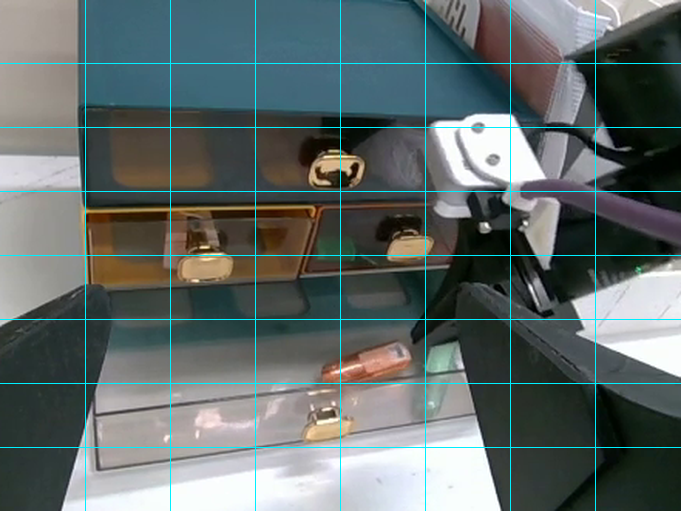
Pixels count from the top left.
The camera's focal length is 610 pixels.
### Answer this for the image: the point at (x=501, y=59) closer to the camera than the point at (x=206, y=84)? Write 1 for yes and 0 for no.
0

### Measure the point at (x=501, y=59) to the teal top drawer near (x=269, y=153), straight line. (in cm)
22.7

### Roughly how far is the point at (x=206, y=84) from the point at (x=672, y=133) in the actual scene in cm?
26.5

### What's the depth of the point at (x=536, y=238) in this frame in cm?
29.6

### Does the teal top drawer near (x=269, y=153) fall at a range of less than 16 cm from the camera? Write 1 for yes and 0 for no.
0

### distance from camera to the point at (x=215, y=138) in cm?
37.6

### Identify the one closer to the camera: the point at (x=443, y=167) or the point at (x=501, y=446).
point at (x=501, y=446)

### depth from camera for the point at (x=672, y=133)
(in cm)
29.0

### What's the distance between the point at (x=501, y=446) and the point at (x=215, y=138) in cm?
30.1

